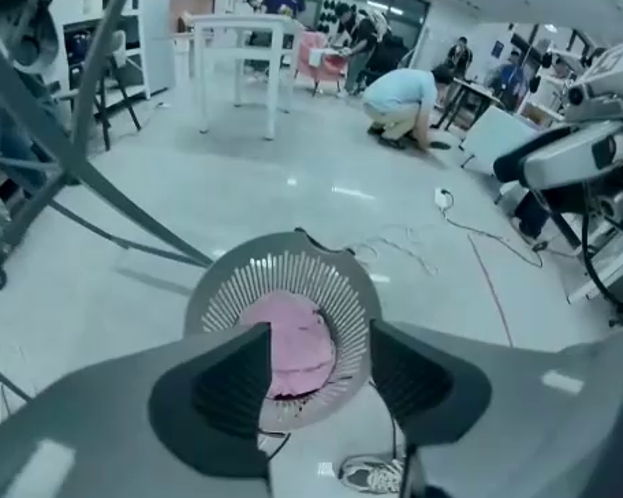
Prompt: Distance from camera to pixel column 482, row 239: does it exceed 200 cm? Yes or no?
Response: No

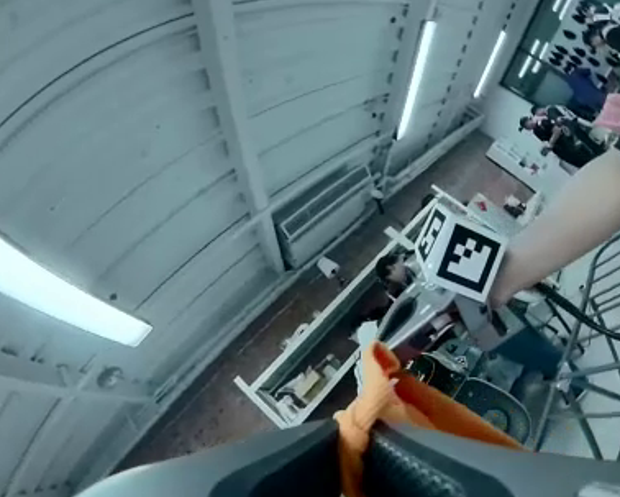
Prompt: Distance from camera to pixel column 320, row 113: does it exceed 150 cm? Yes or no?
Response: Yes

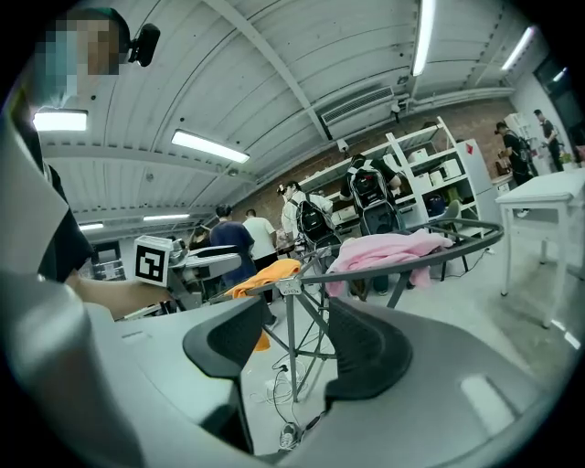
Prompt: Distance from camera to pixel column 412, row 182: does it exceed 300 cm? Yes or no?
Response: No

